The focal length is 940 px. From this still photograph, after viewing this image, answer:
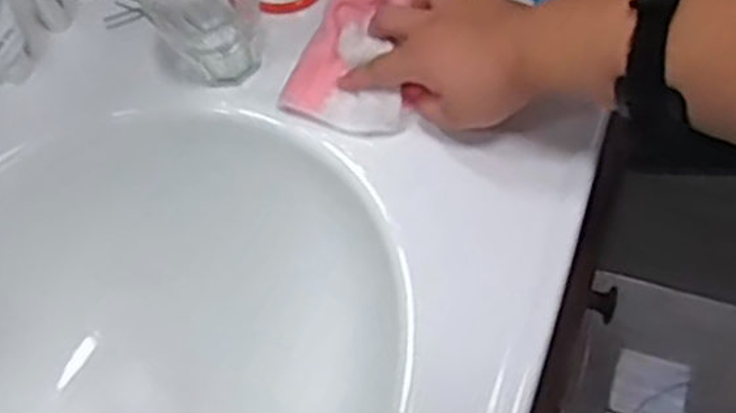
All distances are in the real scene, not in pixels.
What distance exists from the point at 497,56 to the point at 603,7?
6.9 centimetres

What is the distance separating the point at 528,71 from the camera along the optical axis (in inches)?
19.64

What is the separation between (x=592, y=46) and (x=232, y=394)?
412 mm

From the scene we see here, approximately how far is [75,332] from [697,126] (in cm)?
47.0

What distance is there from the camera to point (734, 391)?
53.55 inches

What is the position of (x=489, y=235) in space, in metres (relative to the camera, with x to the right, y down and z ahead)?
(0.077, 0.017, 0.597)

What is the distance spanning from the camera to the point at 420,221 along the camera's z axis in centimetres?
60.8

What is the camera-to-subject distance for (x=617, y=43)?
451 millimetres

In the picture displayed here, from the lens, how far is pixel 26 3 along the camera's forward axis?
61.6 centimetres

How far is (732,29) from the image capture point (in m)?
0.41

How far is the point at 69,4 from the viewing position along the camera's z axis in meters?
0.66

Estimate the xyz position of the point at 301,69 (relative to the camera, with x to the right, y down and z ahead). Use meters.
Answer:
(-0.042, -0.088, 0.595)

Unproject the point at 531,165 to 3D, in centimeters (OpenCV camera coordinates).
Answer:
(9.9, -2.6, 56.4)

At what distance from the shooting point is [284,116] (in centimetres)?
60.6

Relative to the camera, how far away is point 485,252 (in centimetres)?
60.5

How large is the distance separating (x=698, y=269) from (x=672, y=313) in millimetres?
78

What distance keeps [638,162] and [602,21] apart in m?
0.09

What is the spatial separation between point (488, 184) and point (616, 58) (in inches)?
5.70
